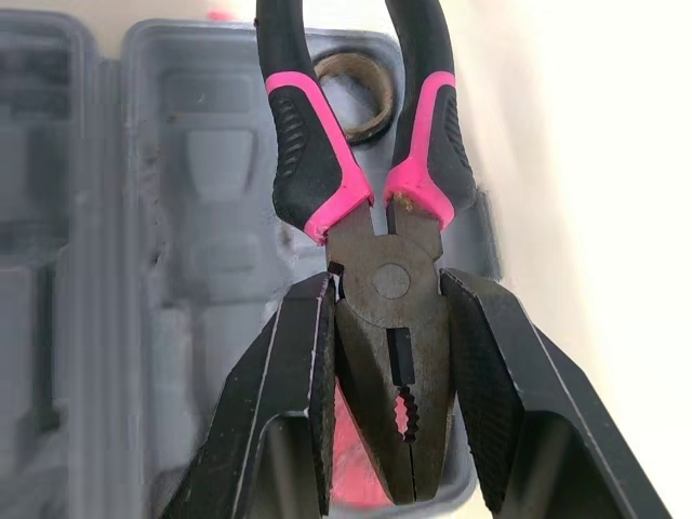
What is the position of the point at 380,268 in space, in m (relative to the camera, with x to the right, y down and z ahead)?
(0.007, 0.002, 0.090)

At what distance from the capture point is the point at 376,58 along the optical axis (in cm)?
18.8

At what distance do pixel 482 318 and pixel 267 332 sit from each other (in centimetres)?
3.6

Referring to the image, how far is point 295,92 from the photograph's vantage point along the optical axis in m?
0.099

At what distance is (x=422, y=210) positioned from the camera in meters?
0.095

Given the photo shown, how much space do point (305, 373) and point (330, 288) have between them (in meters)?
0.029

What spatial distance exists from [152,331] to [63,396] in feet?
0.110

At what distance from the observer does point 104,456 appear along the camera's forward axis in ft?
0.435

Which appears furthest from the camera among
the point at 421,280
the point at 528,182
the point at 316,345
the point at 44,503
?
the point at 528,182

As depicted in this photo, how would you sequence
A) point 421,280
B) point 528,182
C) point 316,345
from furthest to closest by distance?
point 528,182
point 421,280
point 316,345

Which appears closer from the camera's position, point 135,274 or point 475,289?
point 475,289

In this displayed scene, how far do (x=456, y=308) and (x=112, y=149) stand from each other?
13.4 cm

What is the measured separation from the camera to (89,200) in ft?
0.486

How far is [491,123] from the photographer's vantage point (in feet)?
0.696

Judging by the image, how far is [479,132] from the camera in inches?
8.25

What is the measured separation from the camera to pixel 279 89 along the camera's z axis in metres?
0.100

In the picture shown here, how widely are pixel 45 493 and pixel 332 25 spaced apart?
0.216 m

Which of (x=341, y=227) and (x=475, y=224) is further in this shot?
(x=475, y=224)

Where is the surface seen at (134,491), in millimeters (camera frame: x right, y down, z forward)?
(-65, 72, 130)

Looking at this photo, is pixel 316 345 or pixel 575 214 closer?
pixel 316 345

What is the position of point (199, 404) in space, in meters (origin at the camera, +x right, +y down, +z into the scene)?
(-0.049, 0.049, 0.142)

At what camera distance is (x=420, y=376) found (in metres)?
0.081

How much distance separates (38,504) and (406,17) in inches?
6.97
